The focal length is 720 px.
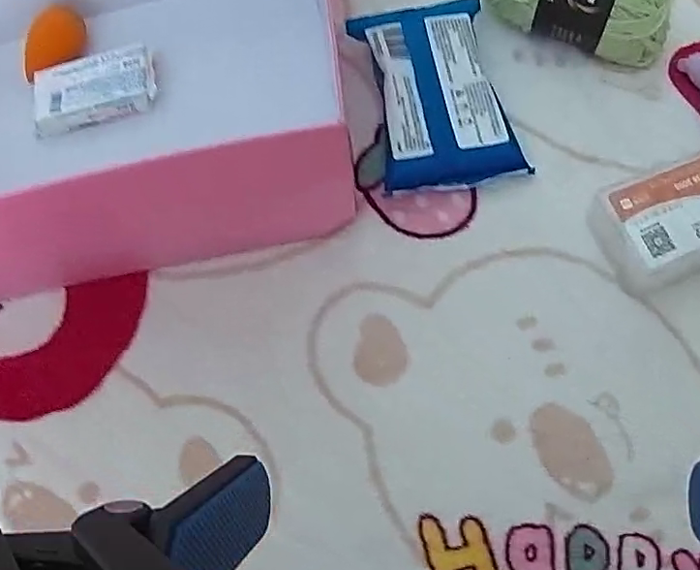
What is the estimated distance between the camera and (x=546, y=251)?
0.379 metres

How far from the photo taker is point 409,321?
37.1 centimetres

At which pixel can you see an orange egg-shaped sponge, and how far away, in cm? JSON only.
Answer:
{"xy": [53, 34], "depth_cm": 42.2}

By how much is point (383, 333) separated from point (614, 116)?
19.2 cm

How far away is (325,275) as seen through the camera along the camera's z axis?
38.6 cm

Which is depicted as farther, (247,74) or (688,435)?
(247,74)

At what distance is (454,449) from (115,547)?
27.3 cm

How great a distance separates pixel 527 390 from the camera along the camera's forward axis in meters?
0.350

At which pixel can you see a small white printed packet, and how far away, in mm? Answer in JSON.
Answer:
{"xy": [97, 94], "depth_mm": 413}

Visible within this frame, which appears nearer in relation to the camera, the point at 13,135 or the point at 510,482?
the point at 510,482

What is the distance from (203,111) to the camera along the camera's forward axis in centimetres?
42.6

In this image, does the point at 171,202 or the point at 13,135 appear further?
the point at 13,135

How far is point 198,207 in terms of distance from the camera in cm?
33.9

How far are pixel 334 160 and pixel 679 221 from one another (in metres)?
0.181

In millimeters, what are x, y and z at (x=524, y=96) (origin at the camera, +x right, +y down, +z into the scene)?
(102, -114, 417)

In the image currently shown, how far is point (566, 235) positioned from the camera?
15.03 inches

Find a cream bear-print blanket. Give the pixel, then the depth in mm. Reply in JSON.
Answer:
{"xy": [466, 378], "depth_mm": 355}

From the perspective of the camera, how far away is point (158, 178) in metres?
0.308

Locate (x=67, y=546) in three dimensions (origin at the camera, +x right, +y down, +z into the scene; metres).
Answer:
(-0.041, 0.035, 0.091)

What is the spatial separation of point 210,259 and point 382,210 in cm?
9.8
